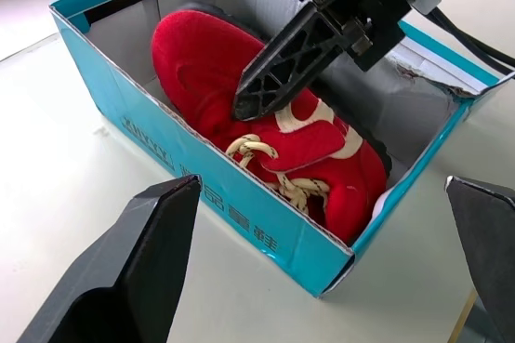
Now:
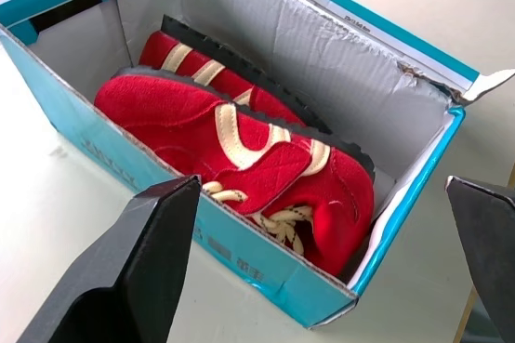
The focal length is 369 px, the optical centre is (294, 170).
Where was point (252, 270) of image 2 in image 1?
[267, 239]
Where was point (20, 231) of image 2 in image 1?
[66, 200]
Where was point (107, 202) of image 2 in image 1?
[140, 178]
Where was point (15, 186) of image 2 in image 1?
[64, 162]
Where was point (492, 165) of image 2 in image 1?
[508, 159]
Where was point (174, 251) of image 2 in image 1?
on the gripper
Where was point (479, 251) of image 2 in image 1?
on the gripper
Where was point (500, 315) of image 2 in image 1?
on the gripper
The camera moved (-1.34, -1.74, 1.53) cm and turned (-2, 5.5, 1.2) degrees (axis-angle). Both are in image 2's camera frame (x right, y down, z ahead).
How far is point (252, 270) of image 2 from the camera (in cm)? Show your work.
Match in image 1: (267, 239)
Lens distortion: small
With the camera's turn undone = (267, 239) rotated by (2, -5.5, -1.2) degrees = (233, 227)
Parallax in y = 227 − 270 = -43 px
Pixels from centre = 227 − 170 = 57 px
Depth = (focal length × move down − pixels from centre × move ahead) / parallax = (369 × (-1.74) − 57 × 1.53) / (-43) = (-642.06 − 87.21) / (-43) = -729.27 / (-43) = 17.0 cm
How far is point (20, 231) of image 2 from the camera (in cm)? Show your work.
Match in image 1: (66, 200)
Lens distortion: small
With the camera's turn undone = (66, 200) rotated by (2, -5.5, -1.2) degrees = (15, 194)
Parallax in y = 194 − 231 = -37 px
Pixels from centre = 194 − 170 = 24 px
Depth = (focal length × move down − pixels from centre × move ahead) / parallax = (369 × (-1.74) − 24 × 1.53) / (-37) = (-642.06 − 36.72) / (-37) = -678.78 / (-37) = 18.3 cm
